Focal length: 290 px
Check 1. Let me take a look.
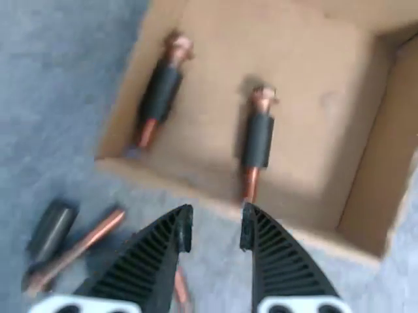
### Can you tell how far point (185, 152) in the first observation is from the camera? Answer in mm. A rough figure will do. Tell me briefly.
Point (185, 152) in the first observation sits about 194mm away.

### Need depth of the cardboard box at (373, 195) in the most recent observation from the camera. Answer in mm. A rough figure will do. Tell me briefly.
Looks like 177mm.

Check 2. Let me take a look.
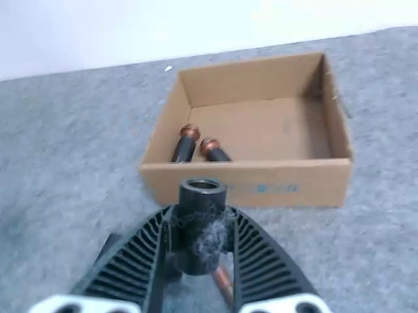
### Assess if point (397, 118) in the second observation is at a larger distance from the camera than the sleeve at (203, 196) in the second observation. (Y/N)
Y

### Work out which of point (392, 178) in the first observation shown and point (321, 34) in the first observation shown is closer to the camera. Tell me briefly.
point (392, 178) in the first observation shown

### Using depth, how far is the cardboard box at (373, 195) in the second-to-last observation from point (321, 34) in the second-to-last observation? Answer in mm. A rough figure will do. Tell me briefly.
It's about 111mm.

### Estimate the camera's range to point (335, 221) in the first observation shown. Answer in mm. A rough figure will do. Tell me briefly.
Estimated at 198mm.

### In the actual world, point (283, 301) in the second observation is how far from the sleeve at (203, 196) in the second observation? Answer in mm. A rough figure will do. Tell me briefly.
43mm or so.

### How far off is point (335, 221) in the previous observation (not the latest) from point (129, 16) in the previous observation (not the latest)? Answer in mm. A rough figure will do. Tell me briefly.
Roughly 194mm in a straight line.

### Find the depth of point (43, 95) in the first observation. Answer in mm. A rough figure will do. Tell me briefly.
Roughly 194mm from the viewpoint.

